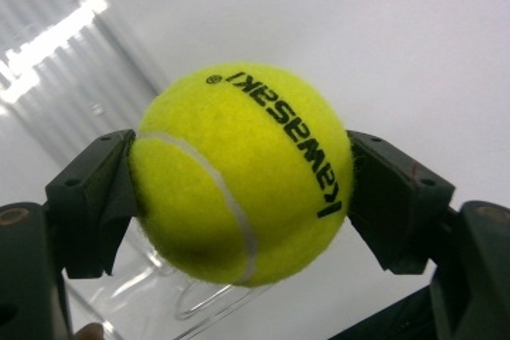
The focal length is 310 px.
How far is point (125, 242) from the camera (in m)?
0.22
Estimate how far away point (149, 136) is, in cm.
9.0
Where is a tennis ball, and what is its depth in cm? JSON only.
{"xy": [240, 160], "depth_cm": 7.5}
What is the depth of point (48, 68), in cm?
19.3
